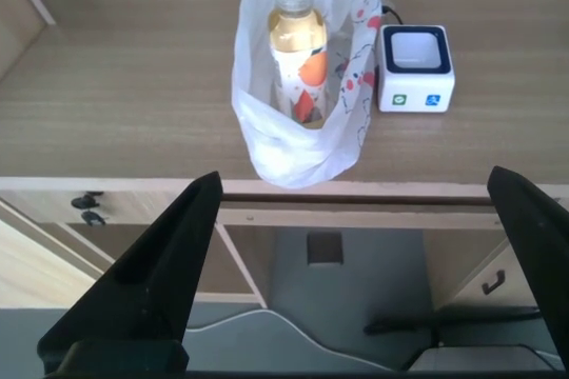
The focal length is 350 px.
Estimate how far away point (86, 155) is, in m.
0.446
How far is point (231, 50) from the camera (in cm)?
56.8
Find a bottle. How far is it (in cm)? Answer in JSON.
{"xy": [296, 25], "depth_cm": 34.8}
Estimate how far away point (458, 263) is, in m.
0.849
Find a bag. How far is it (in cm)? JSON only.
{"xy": [298, 156], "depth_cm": 34.9}
